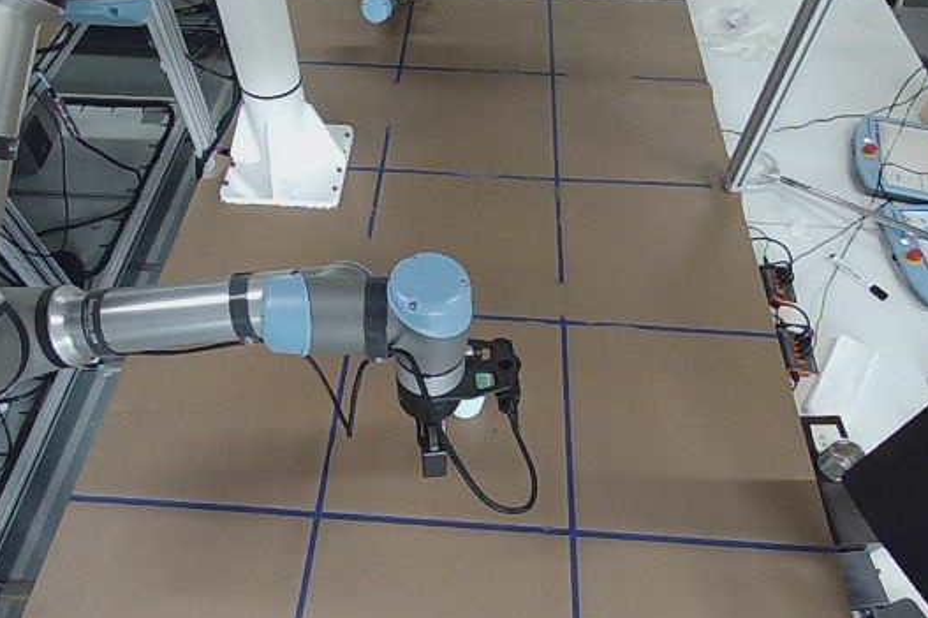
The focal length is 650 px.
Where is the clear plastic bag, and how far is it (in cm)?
(733, 29), 196.2 cm
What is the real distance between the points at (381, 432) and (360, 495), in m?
0.115
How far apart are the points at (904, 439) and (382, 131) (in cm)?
120.6
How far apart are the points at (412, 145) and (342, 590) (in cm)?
101.2
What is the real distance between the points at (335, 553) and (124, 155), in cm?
222.0
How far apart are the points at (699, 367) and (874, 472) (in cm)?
32.3
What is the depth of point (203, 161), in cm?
144.1
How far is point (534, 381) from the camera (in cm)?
116.3
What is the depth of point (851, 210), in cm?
154.7
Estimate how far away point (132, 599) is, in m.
0.952
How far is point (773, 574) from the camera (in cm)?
97.3
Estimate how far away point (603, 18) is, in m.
1.873
